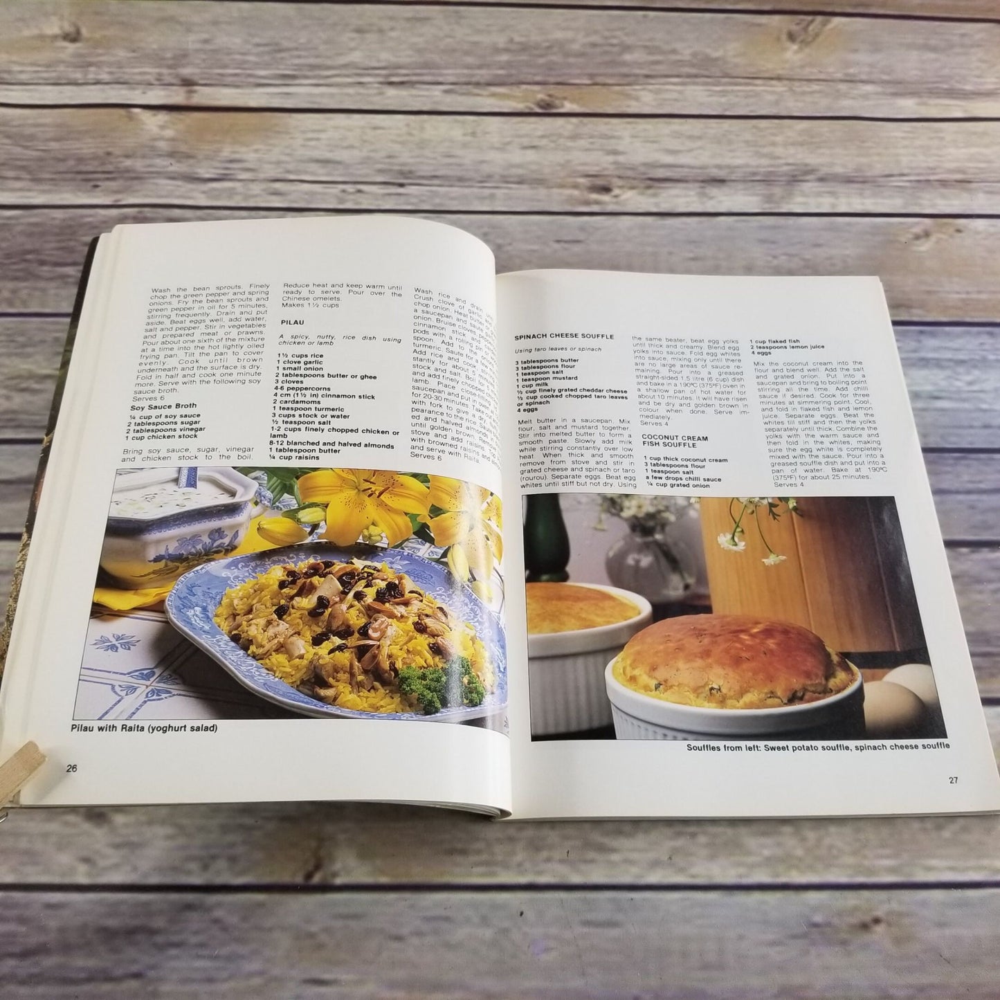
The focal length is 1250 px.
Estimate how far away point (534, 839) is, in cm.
50.7
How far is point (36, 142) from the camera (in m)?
0.686
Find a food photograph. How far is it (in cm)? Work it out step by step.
Location: (296, 598)
Endpoints: (95, 601), (503, 595)
Size in pixels = sqrt((503 - 95)^2 + (601 - 595)^2) = 408 px
Real size ≈ 17.0 cm
Distance from the camera = focal length * real size / size in pixels = 1250 * 17.0 / 408 = 52.1 cm
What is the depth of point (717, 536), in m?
0.566
